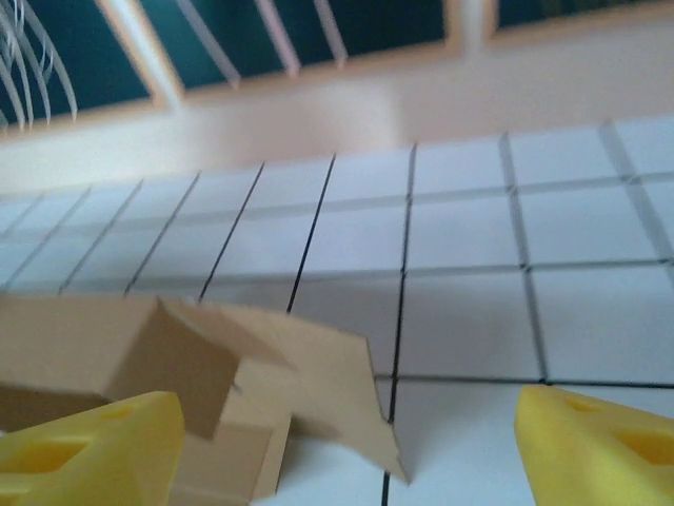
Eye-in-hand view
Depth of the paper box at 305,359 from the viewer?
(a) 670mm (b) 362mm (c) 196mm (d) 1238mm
c
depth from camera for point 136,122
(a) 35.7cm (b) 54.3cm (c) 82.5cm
b
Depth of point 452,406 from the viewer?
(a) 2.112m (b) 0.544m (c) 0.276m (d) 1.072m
c
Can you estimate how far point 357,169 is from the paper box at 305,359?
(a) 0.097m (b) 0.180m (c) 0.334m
c
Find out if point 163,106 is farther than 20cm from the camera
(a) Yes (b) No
a
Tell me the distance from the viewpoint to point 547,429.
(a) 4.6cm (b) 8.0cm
b
